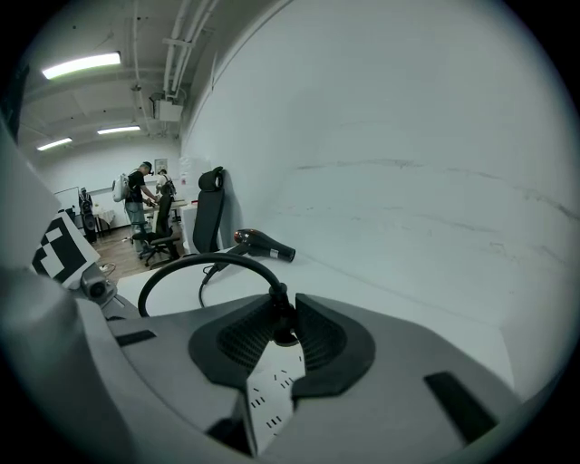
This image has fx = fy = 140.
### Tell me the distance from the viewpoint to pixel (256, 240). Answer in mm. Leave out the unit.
466

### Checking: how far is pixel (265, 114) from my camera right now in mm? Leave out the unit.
503

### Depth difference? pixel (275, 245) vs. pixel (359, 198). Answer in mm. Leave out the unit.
127

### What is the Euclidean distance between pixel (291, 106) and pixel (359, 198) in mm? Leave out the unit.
415

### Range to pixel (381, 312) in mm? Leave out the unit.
238

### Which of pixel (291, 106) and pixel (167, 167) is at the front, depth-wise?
pixel (291, 106)

